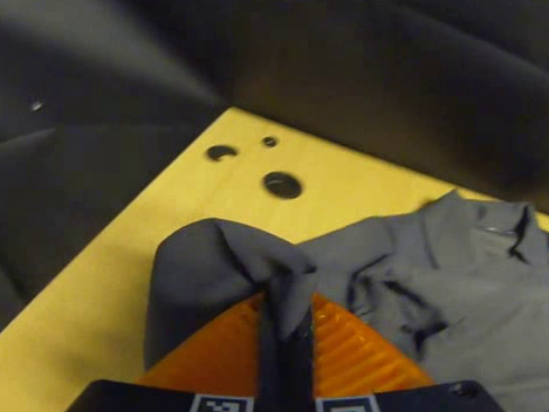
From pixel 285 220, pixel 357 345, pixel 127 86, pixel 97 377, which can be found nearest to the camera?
pixel 357 345

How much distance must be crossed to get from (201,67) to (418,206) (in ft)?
1.270

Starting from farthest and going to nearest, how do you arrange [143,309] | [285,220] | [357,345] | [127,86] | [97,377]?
[127,86] → [285,220] → [143,309] → [97,377] → [357,345]

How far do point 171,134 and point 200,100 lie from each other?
0.290ft

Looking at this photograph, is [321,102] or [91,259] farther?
[321,102]

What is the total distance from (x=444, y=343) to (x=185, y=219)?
319mm

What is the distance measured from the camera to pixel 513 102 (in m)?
0.356

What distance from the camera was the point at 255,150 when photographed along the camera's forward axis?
0.537m

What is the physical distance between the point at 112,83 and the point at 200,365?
1.730 feet

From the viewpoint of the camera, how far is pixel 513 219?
19.21 inches

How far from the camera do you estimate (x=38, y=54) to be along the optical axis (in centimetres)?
41.9

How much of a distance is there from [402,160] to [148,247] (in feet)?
1.261

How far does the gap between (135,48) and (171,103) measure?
4.71 inches

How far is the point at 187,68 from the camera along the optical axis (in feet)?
1.664

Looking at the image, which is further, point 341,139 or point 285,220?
point 341,139

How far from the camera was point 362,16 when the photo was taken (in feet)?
1.107

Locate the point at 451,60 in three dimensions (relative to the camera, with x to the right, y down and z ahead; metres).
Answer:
(0.193, -0.171, 0.343)

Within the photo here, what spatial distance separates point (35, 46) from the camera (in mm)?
409

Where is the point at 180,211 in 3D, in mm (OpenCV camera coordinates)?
(-109, 10, 429)

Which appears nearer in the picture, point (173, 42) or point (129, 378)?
point (129, 378)

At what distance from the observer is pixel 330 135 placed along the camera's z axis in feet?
1.808

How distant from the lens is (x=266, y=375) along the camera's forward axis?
98 millimetres

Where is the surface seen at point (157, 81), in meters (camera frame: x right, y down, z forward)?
(-0.181, -0.208, 0.519)
